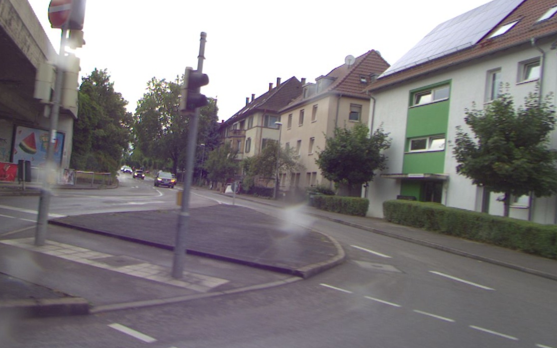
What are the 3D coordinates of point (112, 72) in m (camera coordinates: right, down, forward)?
(-16.10, -9.46, 45.63)

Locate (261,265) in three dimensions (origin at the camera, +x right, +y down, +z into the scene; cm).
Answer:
(-30, 145, 811)

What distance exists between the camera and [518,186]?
68.8ft

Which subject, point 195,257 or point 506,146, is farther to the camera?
point 506,146

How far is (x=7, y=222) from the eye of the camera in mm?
9142

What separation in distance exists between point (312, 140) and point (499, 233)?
88.4 feet

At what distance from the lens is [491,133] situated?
20.8m

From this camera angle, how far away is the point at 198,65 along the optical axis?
21.9 ft

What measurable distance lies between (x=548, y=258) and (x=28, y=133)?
2995cm

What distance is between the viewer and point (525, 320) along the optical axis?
7717mm

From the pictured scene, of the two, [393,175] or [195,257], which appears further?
[393,175]

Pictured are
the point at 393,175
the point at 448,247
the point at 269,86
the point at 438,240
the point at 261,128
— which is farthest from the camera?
the point at 269,86

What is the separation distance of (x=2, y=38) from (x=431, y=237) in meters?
17.3

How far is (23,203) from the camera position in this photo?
1340 cm

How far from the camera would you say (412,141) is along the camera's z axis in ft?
103

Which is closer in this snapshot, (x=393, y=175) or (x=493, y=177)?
(x=493, y=177)

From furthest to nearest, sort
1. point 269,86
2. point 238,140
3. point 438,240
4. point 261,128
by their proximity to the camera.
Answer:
1. point 269,86
2. point 238,140
3. point 261,128
4. point 438,240

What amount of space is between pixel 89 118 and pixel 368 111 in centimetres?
2322

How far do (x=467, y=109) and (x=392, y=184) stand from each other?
700cm

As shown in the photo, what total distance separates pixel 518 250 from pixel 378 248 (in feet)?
23.3

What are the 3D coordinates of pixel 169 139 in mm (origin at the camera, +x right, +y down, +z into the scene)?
(-17783, -5365, 77957)

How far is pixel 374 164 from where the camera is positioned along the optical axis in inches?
1233

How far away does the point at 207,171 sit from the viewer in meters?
64.8
